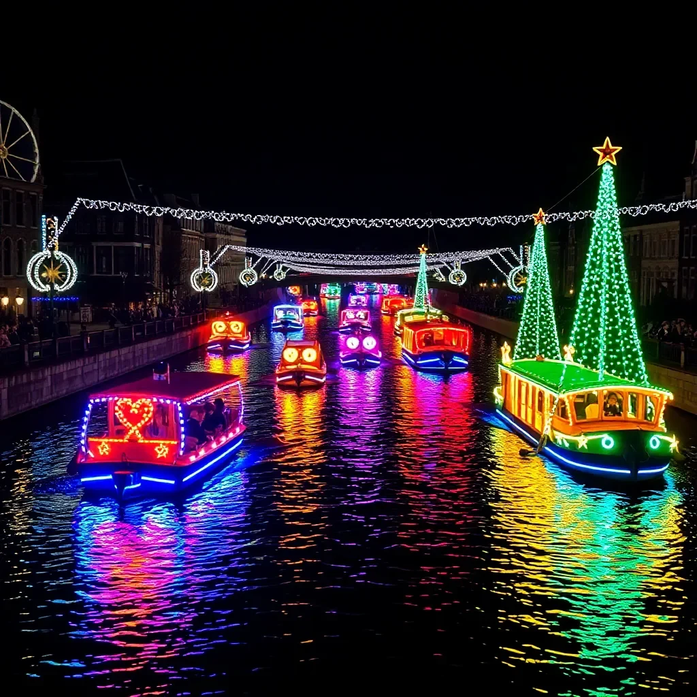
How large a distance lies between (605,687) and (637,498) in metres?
12.7

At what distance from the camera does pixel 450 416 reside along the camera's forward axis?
44688mm

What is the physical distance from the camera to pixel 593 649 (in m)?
18.5

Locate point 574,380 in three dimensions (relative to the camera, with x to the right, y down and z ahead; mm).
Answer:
(6805, 955, 33438)

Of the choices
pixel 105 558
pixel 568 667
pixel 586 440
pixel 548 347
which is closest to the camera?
pixel 568 667

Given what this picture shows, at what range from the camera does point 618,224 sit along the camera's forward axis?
34.7m

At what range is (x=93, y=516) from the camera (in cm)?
2700

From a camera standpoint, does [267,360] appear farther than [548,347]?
Yes

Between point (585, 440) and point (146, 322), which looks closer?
point (585, 440)

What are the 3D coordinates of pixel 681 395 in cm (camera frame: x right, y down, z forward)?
(1316, 184, 4378)

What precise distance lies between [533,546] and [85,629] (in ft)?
33.6

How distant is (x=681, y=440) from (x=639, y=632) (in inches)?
770

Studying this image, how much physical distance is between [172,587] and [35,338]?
115 ft

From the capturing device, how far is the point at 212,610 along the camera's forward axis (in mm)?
20219

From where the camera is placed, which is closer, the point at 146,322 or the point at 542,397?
the point at 542,397

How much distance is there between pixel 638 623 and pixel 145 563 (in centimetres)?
1007

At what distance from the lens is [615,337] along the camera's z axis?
3444cm

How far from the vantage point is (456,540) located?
2508cm

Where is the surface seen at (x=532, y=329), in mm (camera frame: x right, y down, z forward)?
(7774, -790, 46812)

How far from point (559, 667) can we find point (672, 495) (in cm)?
1294

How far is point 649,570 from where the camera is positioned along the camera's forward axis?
22906 millimetres

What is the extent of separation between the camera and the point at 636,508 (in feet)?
92.6

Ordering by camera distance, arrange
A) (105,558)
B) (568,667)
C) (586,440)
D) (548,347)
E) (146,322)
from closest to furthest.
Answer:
(568,667), (105,558), (586,440), (548,347), (146,322)
